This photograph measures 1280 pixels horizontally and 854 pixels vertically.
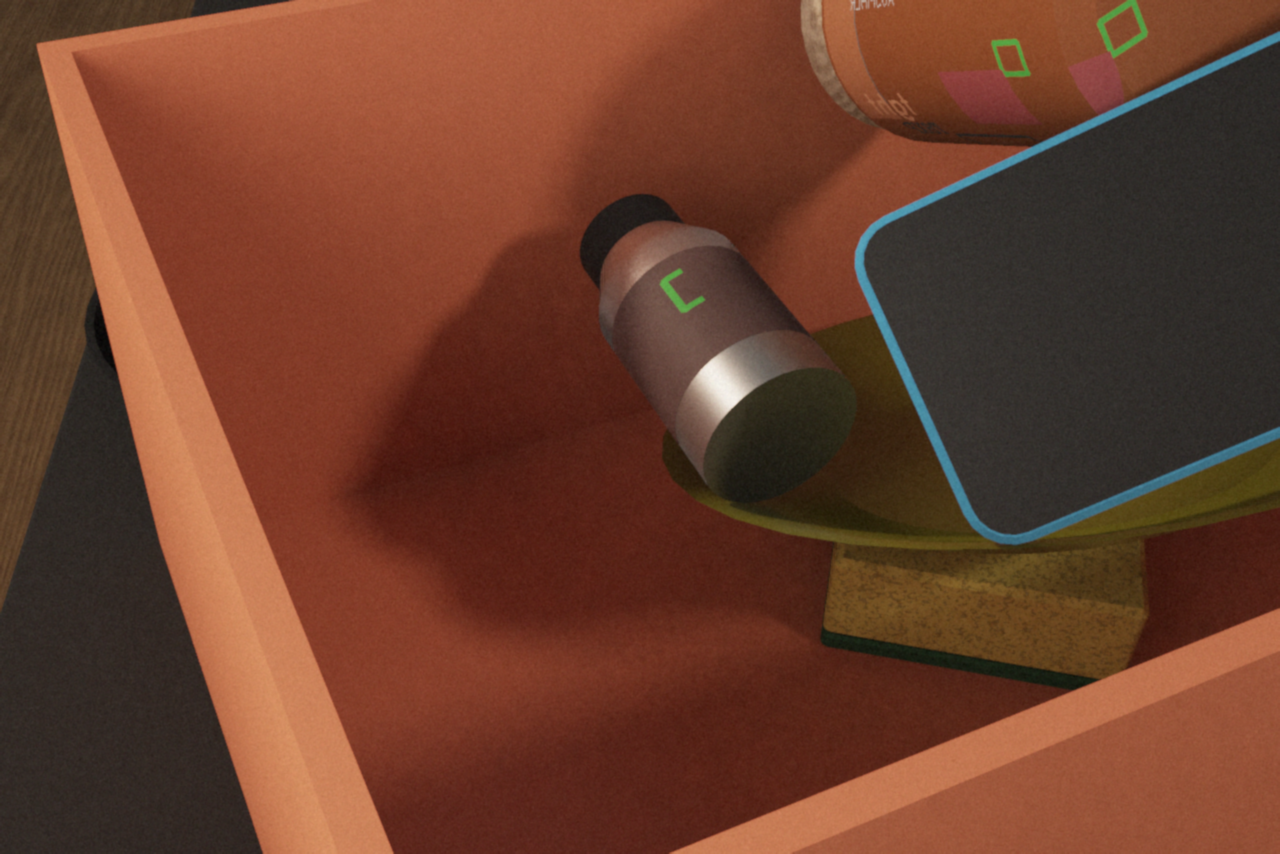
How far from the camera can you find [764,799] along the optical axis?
1.329 ft

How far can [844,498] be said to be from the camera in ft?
1.324

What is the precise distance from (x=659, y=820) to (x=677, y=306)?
0.447 ft

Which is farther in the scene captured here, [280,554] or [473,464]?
[473,464]

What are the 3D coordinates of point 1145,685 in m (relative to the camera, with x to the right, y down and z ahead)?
(0.076, 0.039, 0.227)

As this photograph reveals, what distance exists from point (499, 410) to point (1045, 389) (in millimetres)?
218

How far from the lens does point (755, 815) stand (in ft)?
1.316

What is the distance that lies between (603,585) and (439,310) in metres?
0.097

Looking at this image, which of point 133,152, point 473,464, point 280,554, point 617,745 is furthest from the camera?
point 473,464

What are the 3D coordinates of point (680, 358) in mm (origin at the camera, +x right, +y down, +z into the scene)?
(10, -17, 366)

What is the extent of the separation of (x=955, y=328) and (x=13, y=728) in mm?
278

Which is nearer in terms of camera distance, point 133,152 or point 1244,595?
point 133,152

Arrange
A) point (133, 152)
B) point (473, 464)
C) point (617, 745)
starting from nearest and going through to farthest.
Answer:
1. point (133, 152)
2. point (617, 745)
3. point (473, 464)

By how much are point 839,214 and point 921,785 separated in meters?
0.313

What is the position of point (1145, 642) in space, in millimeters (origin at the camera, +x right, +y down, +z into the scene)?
(151, 65, 452)

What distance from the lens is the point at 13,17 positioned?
2.276 m

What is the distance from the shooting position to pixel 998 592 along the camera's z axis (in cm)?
41.6

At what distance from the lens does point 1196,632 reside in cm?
45.6

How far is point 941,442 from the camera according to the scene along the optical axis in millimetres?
316

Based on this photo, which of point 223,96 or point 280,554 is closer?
point 223,96

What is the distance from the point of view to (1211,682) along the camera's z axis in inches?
9.02

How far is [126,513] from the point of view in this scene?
477 mm

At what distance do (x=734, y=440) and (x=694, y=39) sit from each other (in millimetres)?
133
